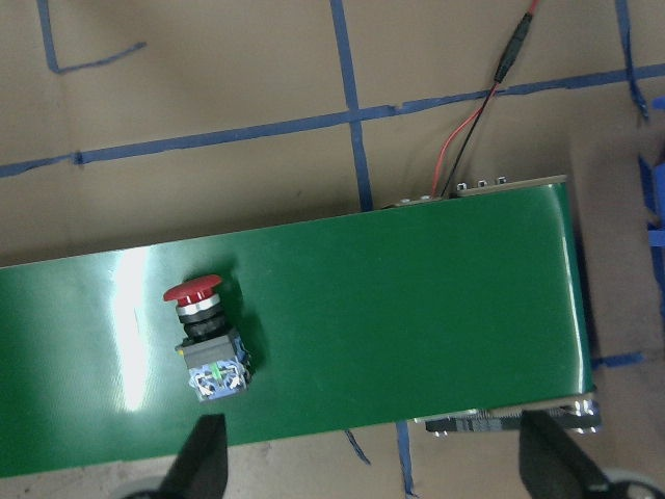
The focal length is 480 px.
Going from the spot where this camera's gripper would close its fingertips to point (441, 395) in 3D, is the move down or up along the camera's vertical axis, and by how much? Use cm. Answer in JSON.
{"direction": "down", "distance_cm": 4.6}

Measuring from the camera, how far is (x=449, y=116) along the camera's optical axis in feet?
1.33

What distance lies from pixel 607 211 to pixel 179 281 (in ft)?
1.16

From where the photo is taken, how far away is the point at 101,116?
0.41 m

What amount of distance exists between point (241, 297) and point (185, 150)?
14.6cm

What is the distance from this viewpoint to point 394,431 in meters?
0.42

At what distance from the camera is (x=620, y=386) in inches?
16.36

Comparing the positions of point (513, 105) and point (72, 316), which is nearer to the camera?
point (72, 316)

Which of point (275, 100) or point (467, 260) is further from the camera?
point (275, 100)

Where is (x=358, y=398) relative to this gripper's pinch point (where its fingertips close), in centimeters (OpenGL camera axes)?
(0.6, -4.9, -18.4)

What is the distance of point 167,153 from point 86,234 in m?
0.10

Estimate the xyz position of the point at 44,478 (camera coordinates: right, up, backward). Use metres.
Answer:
(-0.253, -0.199, -0.417)

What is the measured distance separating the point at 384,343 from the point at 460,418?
3.33 inches

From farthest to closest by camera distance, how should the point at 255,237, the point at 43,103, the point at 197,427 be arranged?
the point at 43,103
the point at 255,237
the point at 197,427

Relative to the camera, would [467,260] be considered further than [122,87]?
No

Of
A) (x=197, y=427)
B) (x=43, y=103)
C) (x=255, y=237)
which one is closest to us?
(x=197, y=427)

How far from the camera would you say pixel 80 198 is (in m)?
0.41

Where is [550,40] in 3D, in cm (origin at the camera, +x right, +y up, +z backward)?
(18.1, 17.6, -40.5)

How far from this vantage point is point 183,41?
404 mm

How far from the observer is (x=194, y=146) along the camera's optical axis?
0.41 m

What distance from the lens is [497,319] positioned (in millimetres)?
344

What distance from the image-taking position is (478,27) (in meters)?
0.40

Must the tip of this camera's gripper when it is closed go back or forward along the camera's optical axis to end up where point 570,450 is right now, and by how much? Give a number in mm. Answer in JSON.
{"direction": "back", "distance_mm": 41}

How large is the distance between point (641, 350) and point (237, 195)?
1.216 ft

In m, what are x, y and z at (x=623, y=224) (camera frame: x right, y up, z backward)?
(0.246, 0.022, -0.410)

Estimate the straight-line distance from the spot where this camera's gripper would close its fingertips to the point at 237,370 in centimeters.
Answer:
18.3

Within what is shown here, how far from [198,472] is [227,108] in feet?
1.12
